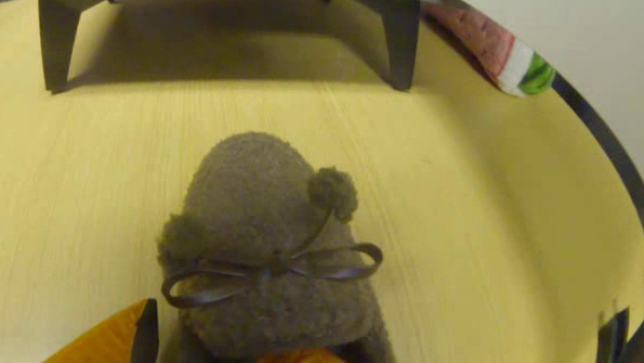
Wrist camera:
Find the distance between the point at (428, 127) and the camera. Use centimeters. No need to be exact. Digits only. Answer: 33
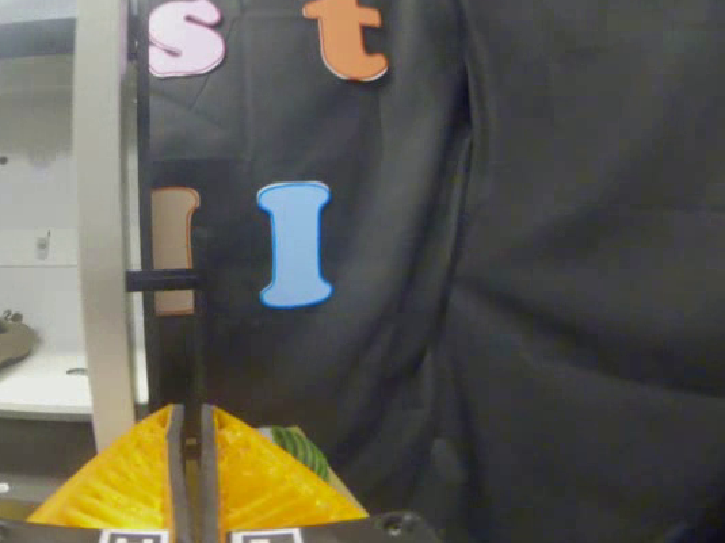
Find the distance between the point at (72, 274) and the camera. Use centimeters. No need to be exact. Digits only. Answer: 63
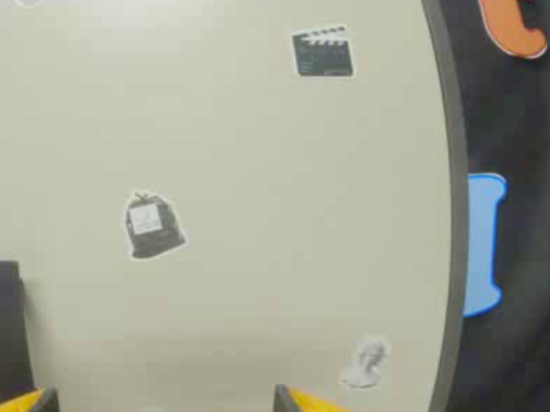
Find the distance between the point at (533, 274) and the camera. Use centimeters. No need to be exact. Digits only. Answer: 81
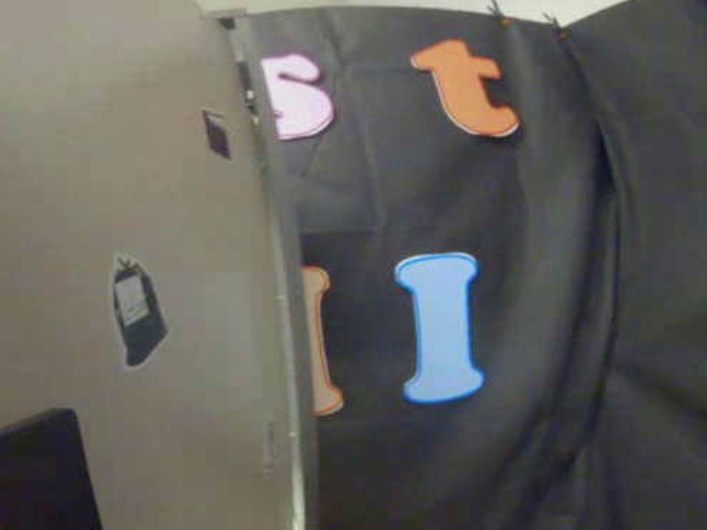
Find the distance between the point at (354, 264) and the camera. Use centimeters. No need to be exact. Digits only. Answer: 86
